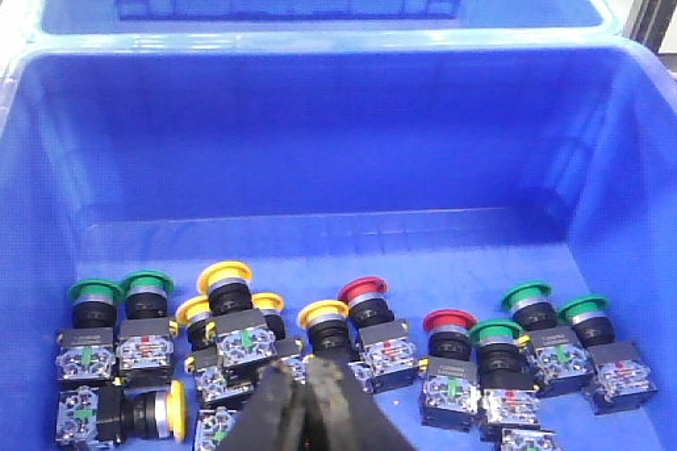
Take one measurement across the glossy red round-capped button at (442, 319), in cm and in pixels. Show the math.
Real size ≈ 3.5 cm
Edges: (423, 321), (474, 318)
Apparent size = √((474 − 423)² + (321 − 318)²) = 51 px
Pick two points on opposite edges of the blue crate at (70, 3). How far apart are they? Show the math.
Real size ≈ 41.5 cm
Edges: (30, 4), (606, 4)
Apparent size = 606 − 30 = 576 px
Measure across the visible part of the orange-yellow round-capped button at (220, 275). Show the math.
Real size ≈ 3.6 cm
Edges: (198, 282), (248, 267)
Apparent size = √((248 − 198)² + (282 − 267)²) = 52 px
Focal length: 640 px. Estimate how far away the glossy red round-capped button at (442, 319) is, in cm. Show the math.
Distance from the camera = focal length × real size ÷ apparent size = 640 × 3.5 ÷ 51 = 43.9 cm
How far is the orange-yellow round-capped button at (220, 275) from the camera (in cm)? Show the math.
Distance from the camera = focal length × real size ÷ apparent size = 640 × 3.6 ÷ 52 = 44.3 cm
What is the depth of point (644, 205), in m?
0.44
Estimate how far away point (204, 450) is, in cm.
40.4
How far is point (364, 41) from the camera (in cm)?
43.4
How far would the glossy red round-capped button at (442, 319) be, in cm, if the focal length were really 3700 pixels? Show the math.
Distance from the camera = focal length × real size ÷ apparent size = 3700 × 3.5 ÷ 51 = 253.9 cm
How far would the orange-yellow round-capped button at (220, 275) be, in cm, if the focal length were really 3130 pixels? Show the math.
Distance from the camera = focal length × real size ÷ apparent size = 3130 × 3.6 ÷ 52 = 216.7 cm
